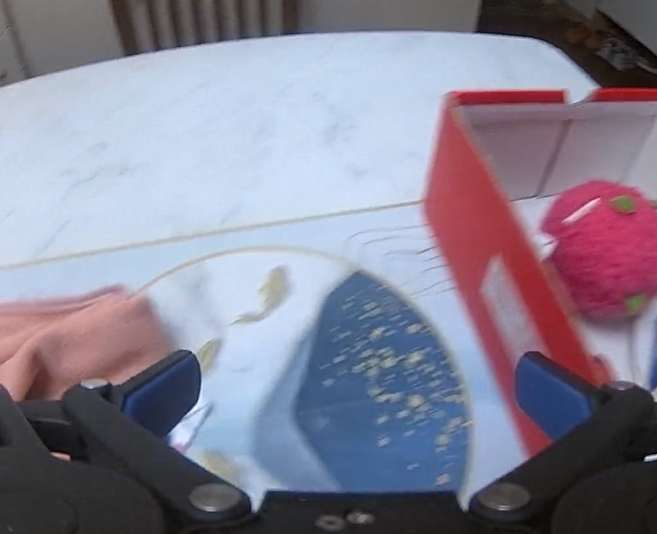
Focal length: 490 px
nearer to lens (the point at column 91, row 177 / the point at column 639, row 352): the point at column 639, row 352
the point at column 348, row 233 z distance from camera: 35 centimetres
the point at column 486, row 381 observed depth: 28 centimetres
sensor-to-point at column 94, row 145 distance: 41 centimetres
distant one of the point at column 302, row 224, the point at column 625, row 52: the point at column 625, row 52
Distance (the point at column 486, row 381, the point at column 639, row 352): 12 centimetres
true distance the point at column 302, row 224 to the point at column 348, row 233: 3 centimetres
